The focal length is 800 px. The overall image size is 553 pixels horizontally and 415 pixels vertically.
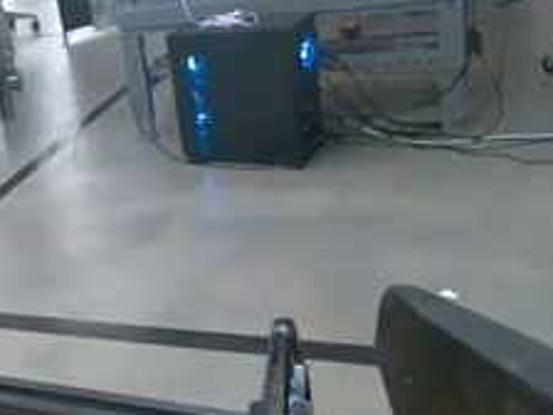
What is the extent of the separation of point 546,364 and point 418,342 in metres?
0.016

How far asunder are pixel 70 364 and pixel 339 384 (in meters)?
0.510

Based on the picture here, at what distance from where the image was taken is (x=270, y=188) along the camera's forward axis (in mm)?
2279

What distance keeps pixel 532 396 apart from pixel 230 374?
1.454 meters

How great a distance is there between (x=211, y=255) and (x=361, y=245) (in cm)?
34.3

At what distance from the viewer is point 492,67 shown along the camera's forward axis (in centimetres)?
307.7

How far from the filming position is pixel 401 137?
2562mm

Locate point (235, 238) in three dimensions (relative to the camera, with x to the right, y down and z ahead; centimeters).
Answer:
(-10.6, 7.6, 200.1)

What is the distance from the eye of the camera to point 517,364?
0.089 m

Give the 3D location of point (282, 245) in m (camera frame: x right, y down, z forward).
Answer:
(0.006, 0.091, 1.959)

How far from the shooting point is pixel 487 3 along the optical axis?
380.2cm

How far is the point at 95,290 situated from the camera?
1806 mm

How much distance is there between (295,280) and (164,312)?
11.73 inches

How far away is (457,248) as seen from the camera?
1.891 m

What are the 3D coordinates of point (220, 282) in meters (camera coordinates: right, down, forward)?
(-0.128, 0.168, 1.813)

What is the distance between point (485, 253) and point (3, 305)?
1.063m

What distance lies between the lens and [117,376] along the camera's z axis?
1.496 m

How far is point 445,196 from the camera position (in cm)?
213.9
